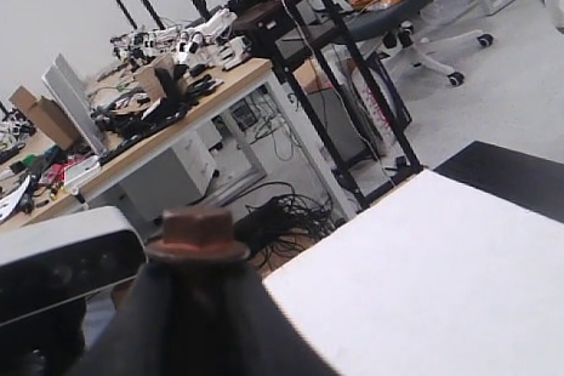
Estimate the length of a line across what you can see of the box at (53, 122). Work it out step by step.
True size: about 28.6 cm
Edges: (18, 87), (73, 142)
Size in pixels = sqrt((73 - 18)^2 + (142 - 87)^2) = 78 px
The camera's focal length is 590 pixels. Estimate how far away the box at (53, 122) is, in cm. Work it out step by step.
Depth = focal length * true size / size in pixels = 590 * 28.6 / 78 = 216.3 cm
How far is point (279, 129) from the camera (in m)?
3.561
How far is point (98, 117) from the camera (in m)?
2.436
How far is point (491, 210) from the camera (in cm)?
61.9
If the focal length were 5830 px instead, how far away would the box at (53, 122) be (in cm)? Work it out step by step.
Depth = focal length * true size / size in pixels = 5830 * 28.6 / 78 = 2137.7 cm
